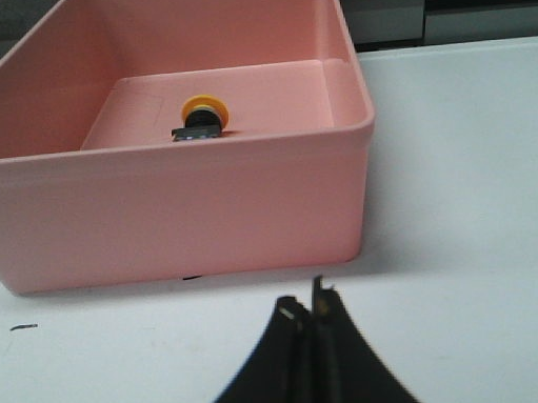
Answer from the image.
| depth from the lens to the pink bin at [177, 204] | 0.275m. |
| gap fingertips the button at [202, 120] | 0.312m. |
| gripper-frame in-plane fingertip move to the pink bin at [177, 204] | Left 0.069m, then down 0.032m. |
